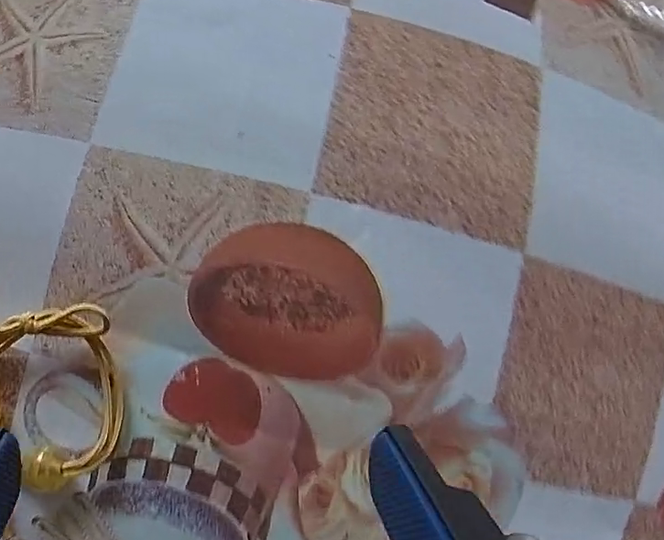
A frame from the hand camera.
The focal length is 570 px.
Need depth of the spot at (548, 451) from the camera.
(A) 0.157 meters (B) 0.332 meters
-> (A) 0.157 meters
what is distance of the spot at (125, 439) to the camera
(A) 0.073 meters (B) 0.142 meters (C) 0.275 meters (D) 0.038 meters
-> (B) 0.142 meters
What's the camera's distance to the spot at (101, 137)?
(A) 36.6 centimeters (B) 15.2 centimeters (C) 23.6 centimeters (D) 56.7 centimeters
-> (B) 15.2 centimeters
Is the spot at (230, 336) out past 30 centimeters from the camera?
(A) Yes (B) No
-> (B) No
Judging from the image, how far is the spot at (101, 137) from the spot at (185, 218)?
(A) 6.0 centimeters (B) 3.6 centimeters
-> (B) 3.6 centimeters
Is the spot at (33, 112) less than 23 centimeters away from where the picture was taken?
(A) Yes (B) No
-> (A) Yes
